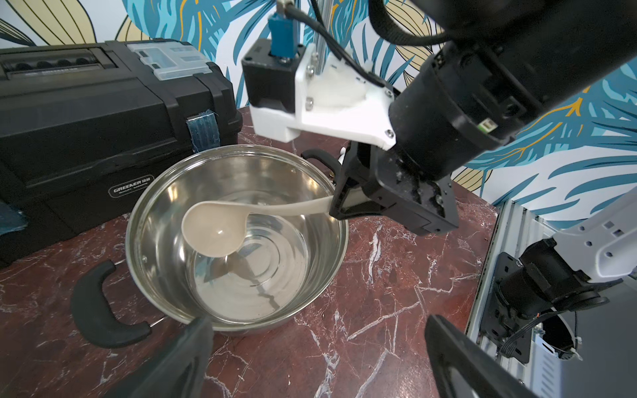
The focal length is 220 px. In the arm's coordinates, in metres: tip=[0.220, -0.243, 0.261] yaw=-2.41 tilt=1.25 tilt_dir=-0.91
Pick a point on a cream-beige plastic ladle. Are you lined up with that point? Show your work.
Cream-beige plastic ladle: at (213, 223)
Spot straight below the gripper: (275, 392)
Offset right in the picture: about -0.116 m
Offset up in the picture: about 0.170 m
Picture right, in the arm's axes = (cos(yaw), sin(yaw)) = (cos(-2.41), sin(-2.41)) = (-0.744, -0.668)
Picture up, in the arm's axes = (-sin(yaw), cos(yaw)) = (0.668, -0.744)
Move = offset right * picture right + offset up * picture up = -0.116 * (-0.744, -0.668) + 0.170 * (0.668, -0.744) = (0.200, -0.049) m
Target = tip + move = (0.220, -0.243) + (0.200, -0.049) = (0.420, -0.292) m
Distance to move = sqrt(0.200^2 + (-0.049)^2) = 0.206 m
Lined up (within 0.02 m)? 0.206 >= 0.02, so no
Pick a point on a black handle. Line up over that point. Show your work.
Black handle: at (100, 328)
Spot straight below the gripper: (275, 392)
Offset right in the picture: about -0.152 m
Offset up in the picture: about 0.025 m
Picture right, in the arm's axes = (cos(yaw), sin(yaw)) = (cos(-2.41), sin(-2.41)) = (-0.744, -0.668)
Picture up, in the arm's axes = (-sin(yaw), cos(yaw)) = (0.668, -0.744)
Move = offset right * picture right + offset up * picture up = -0.152 * (-0.744, -0.668) + 0.025 * (0.668, -0.744) = (0.130, 0.083) m
Target = tip + move = (0.220, -0.243) + (0.130, 0.083) = (0.350, -0.160) m
Distance to move = sqrt(0.130^2 + 0.083^2) = 0.154 m
Already lined up (within 0.02 m)? 0.154 >= 0.02, so no
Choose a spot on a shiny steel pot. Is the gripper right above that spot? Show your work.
Shiny steel pot: at (240, 173)
Spot straight below the gripper: (275, 392)
Offset right in the picture: about -0.099 m
Offset up in the picture: about 0.260 m
Picture right, in the arm's axes = (cos(yaw), sin(yaw)) = (cos(-2.41), sin(-2.41)) = (-0.744, -0.668)
Picture up, in the arm's axes = (-sin(yaw), cos(yaw)) = (0.668, -0.744)
Move = offset right * picture right + offset up * picture up = -0.099 * (-0.744, -0.668) + 0.260 * (0.668, -0.744) = (0.247, -0.127) m
Target = tip + move = (0.220, -0.243) + (0.247, -0.127) = (0.467, -0.370) m
Distance to move = sqrt(0.247^2 + (-0.127)^2) = 0.278 m
Lined up (within 0.02 m)? 0.278 >= 0.02, so no
